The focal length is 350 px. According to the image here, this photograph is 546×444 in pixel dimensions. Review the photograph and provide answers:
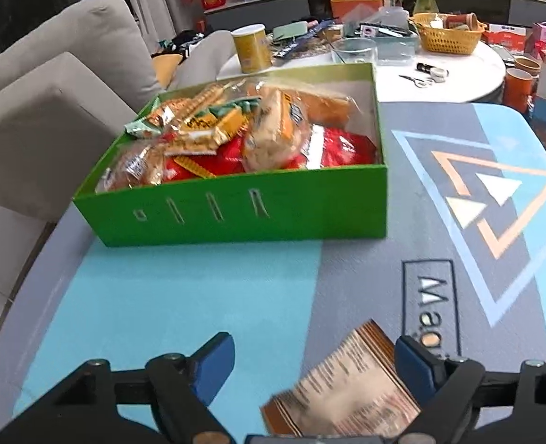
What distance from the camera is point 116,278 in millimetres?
296

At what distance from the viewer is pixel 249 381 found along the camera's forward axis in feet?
0.66

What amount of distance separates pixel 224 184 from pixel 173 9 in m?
2.31

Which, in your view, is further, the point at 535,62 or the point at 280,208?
the point at 535,62

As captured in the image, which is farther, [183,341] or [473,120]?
[473,120]

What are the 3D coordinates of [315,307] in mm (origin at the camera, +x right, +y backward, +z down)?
(28, -227, 57)

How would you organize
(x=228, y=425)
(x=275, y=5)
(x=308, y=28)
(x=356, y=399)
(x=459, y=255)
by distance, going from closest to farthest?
(x=356, y=399)
(x=228, y=425)
(x=459, y=255)
(x=308, y=28)
(x=275, y=5)

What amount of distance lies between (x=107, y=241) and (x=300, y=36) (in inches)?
31.74

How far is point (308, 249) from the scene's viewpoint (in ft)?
0.87

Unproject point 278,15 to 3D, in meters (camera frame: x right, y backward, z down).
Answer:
(-0.004, -1.964, -1.323)

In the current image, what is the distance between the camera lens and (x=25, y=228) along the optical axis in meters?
1.11

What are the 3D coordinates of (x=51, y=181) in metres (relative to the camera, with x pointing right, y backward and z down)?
(-0.480, -0.644, -0.098)

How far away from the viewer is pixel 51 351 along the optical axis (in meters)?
0.25

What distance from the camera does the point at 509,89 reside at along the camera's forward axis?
611mm

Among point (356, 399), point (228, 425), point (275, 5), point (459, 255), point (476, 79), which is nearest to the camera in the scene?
point (356, 399)

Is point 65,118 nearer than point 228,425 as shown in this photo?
No

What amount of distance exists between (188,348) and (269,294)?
70 millimetres

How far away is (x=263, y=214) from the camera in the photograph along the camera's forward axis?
259mm

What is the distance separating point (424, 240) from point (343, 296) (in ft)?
0.25

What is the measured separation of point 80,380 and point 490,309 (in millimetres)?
225

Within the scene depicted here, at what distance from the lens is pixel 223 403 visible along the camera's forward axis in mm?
194

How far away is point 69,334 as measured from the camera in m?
0.26

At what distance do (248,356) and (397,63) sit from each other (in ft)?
2.39
